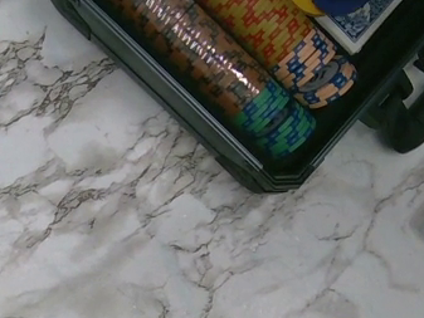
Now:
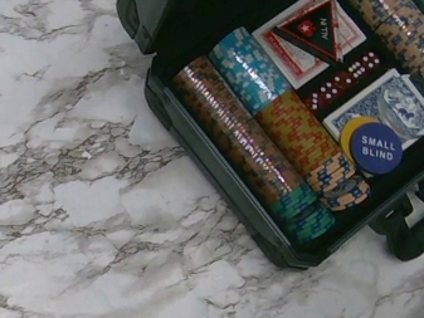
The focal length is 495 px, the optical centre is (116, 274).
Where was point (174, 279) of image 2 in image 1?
[130, 228]
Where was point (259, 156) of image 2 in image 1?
[210, 55]
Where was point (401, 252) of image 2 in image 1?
[401, 143]
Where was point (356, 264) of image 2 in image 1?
[348, 166]
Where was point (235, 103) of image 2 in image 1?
out of view
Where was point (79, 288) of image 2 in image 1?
[20, 262]
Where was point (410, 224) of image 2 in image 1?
[409, 104]
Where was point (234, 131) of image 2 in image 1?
[172, 26]
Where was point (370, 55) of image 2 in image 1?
out of view
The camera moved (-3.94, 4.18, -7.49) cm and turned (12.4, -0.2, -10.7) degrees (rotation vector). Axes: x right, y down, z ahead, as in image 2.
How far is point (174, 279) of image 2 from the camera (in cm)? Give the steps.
Match in image 1: (130, 228)
Lens distortion: small
Without the rotation = (130, 228) rotated by (-12.4, 0.2, 10.7) degrees = (130, 339)
Disparity in y = 339 − 279 = 60 px
Pixels from centre = 339 − 274 = 65 px
Depth = (focal length × move down − pixels from centre × move ahead) / disparity = (495 × 4.18 − 65 × (-7.49)) / 60 = (2069.1 − (-486.85)) / 60 = 2555.95 / 60 = 42.6 cm
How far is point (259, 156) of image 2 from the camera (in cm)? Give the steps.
Match in image 1: (210, 55)
Lens distortion: small
Without the rotation = (210, 55) rotated by (-12.4, 0.2, 10.7) degrees = (233, 192)
Disparity in y = 192 − 156 = 36 px
Pixels from centre = 192 − 274 = -82 px
Depth = (focal length × move down − pixels from centre × move ahead) / disparity = (495 × 4.18 − (-82) × (-7.49)) / 36 = (2069.1 − 614.18) / 36 = 1454.92 / 36 = 40.4 cm
